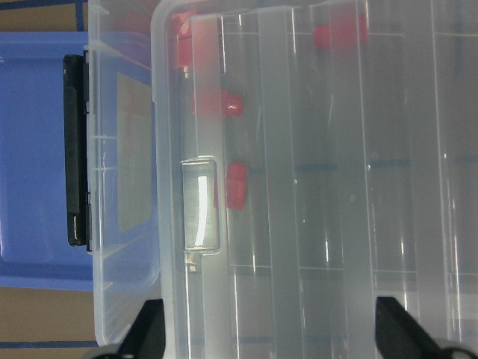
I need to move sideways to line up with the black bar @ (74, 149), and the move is 16.3 cm to the left.
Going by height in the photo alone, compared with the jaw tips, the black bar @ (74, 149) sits higher.
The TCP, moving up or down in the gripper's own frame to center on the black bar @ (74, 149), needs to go 6.8 cm up.
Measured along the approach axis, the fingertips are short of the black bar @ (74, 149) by 15.7 cm.
